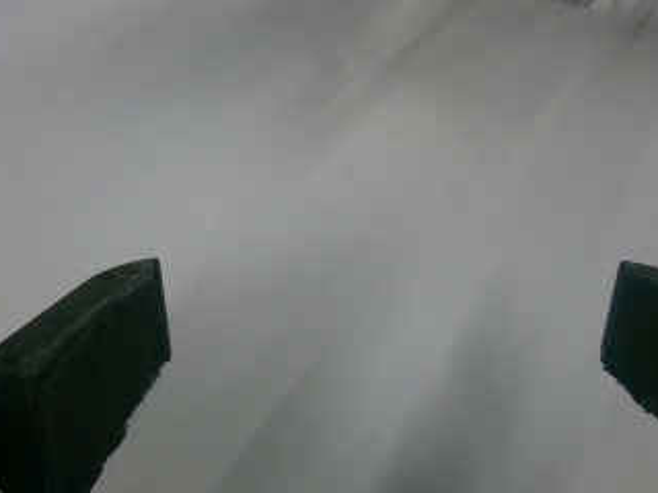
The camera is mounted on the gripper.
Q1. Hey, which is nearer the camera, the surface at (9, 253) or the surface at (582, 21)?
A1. The surface at (9, 253)

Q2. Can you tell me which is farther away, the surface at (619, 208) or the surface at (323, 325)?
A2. The surface at (619, 208)

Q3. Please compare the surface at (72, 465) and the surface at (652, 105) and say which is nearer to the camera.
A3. The surface at (72, 465)

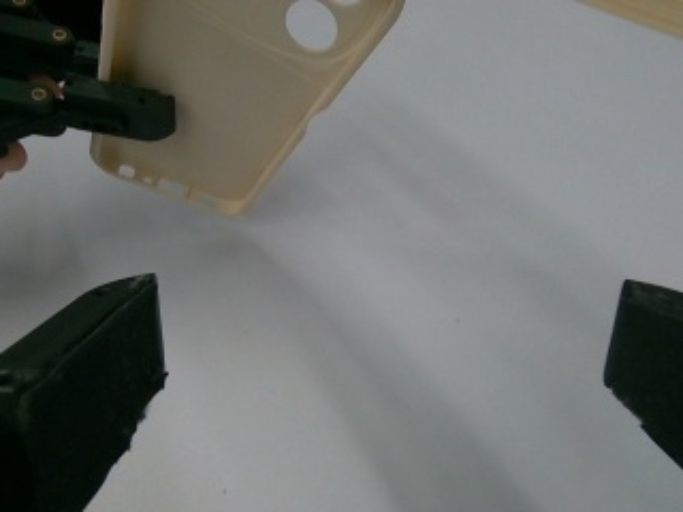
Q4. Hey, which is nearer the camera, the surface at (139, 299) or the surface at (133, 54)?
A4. The surface at (139, 299)

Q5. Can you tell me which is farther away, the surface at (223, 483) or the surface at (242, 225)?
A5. The surface at (242, 225)

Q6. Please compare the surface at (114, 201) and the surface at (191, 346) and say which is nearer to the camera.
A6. The surface at (191, 346)

